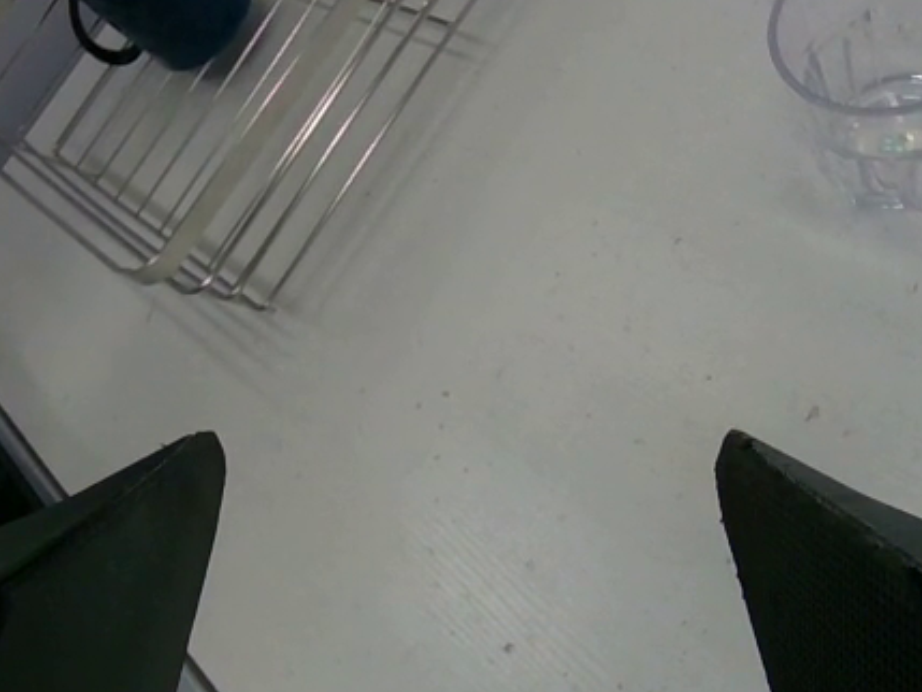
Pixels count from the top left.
distance, fingertips to the rack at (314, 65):
29 cm
